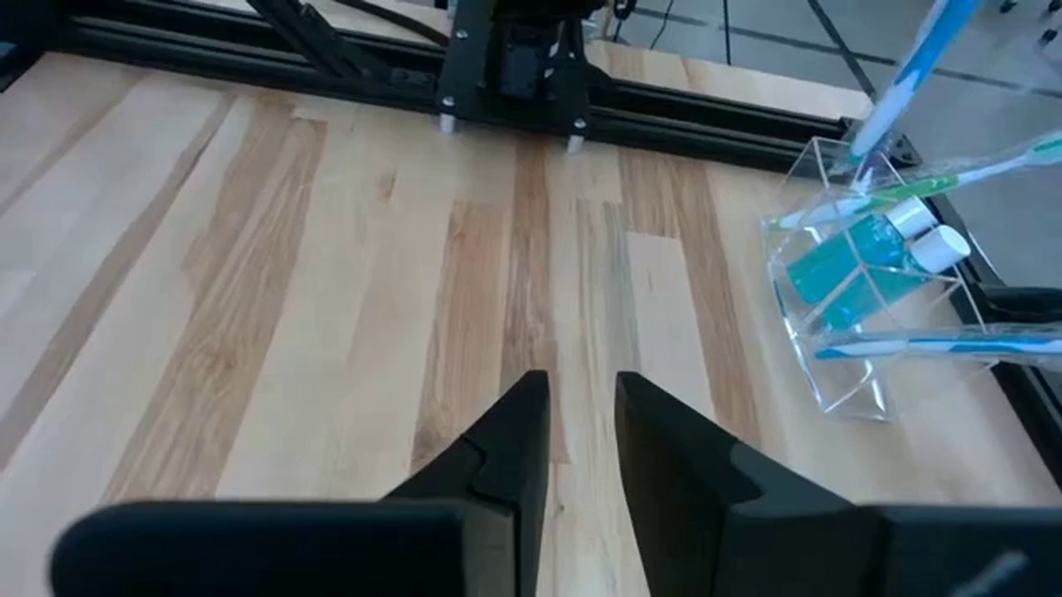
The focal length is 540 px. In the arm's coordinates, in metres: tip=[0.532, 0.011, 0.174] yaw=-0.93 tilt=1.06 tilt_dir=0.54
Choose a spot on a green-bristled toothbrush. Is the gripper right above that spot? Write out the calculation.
Green-bristled toothbrush: at (949, 174)
Where the gripper would land: (485, 587)
Gap right in the picture ≈ 0.276 m
Gap up in the picture ≈ 0.226 m
Picture right, in the arm's axes = (cos(yaw), sin(yaw)) = (cos(-0.93), sin(-0.93)) = (0.598, -0.802)
Picture up, in the arm's axes = (-sin(yaw), cos(yaw)) = (0.802, 0.598)
Move = gap right × picture right + gap up × picture up = 0.276 × (0.598, -0.802) + 0.226 × (0.802, 0.598) = (0.346, -0.086) m
New position = tip + move = (0.532, 0.011) + (0.346, -0.086) = (0.878, -0.075) m
Length of the move = √(0.346² + (-0.086)²) = 0.357 m
Lined up (within 0.02 m)? 0.357 ≥ 0.02, so no
